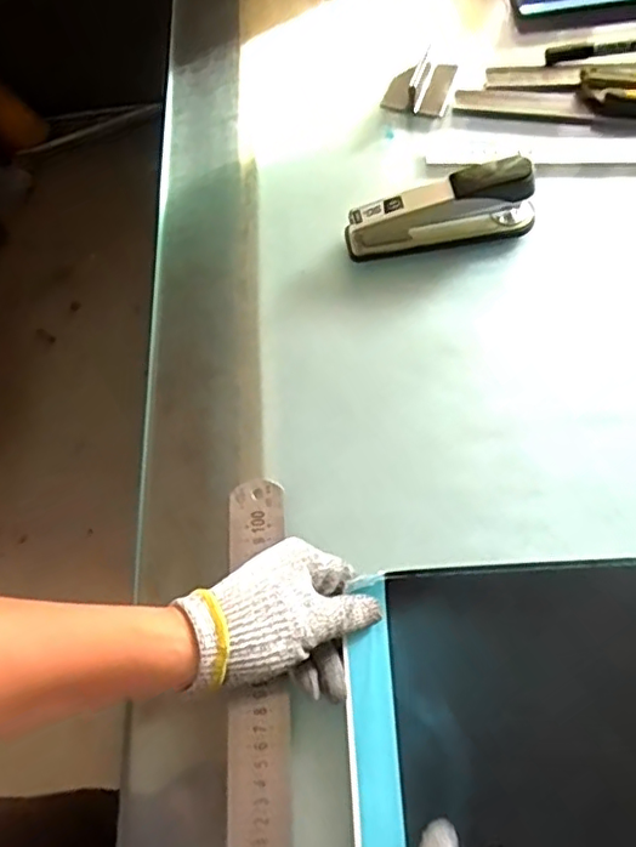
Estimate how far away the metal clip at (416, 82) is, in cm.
61.3
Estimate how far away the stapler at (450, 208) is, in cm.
53.3
